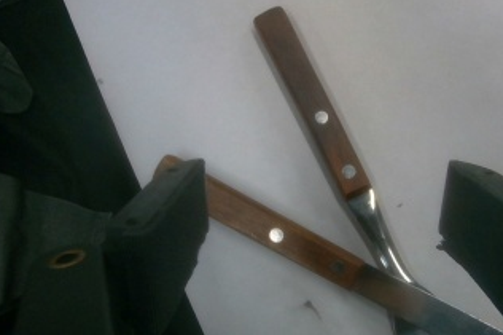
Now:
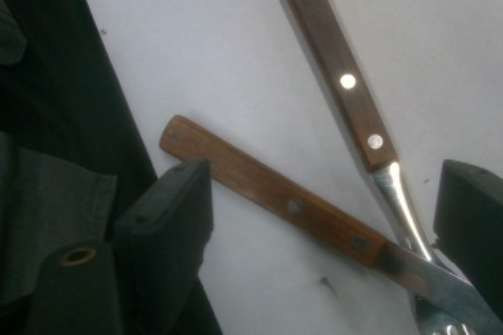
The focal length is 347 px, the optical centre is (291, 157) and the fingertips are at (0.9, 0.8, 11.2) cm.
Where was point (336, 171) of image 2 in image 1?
[315, 200]
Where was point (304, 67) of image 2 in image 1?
[282, 105]
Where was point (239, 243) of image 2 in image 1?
[227, 270]
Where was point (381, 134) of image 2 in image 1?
[354, 165]
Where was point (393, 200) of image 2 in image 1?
[369, 225]
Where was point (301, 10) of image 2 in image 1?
[277, 53]
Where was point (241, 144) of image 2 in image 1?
[226, 179]
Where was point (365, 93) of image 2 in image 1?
[338, 127]
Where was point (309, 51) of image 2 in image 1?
[286, 90]
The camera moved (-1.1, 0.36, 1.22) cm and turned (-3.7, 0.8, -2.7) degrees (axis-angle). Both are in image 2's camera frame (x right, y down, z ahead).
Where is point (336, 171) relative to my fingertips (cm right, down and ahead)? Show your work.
Same point in image 1: (315, 200)
Lens distortion: small
With the camera's turn undone = (315, 200) rotated by (3.7, -0.8, 2.7) degrees = (308, 178)
Parallax in x = 308 - 336 = -28 px
Pixels from centre = 308 - 291 = 17 px
Depth = (focal length × move right - pixels from centre × move ahead) / parallax = (347 × (-1.1) - 17 × 1.22) / (-28) = (-381.7 - 20.74) / (-28) = -402.44 / (-28) = 14.4 cm
Right of the camera = (x - centre x) × depth / focal length = (336 - 291) × 14.4 / 347 = 1.9 cm
Down from the camera = (y - centre y) × depth / focal length = (171 - 157) × 14.4 / 347 = 0.6 cm
From the fingertips = (right, down, depth) - fingertips = (1.9, 0.6, 14.4) - (0.9, 0.8, 11.2) = (1.0, -0.2, 3.2) cm
Between the fingers? no
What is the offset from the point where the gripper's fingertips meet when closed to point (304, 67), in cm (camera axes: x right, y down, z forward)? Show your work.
Same point in image 1: (282, 105)
Lens distortion: small
With the camera's turn undone = (282, 105) rotated by (3.7, -0.8, 2.7) degrees = (280, 81)
Parallax in x = 280 - 304 = -24 px
Pixels from centre = 280 - 291 = -11 px
Depth = (focal length × move right - pixels from centre × move ahead) / parallax = (347 × (-1.1) - (-11) × 1.22) / (-24) = (-381.7 - (-13.42)) / (-24) = -368.28 / (-24) = 15.3 cm
Right of the camera = (x - centre x) × depth / focal length = (304 - 291) × 15.3 / 347 = 0.6 cm
Down from the camera = (y - centre y) × depth / focal length = (67 - 157) × 15.3 / 347 = -4.0 cm
From the fingertips = (right, down, depth) - fingertips = (0.6, -4.0, 15.3) - (0.9, 0.8, 11.2) = (-0.3, -4.8, 4.1) cm
Between the fingers? no
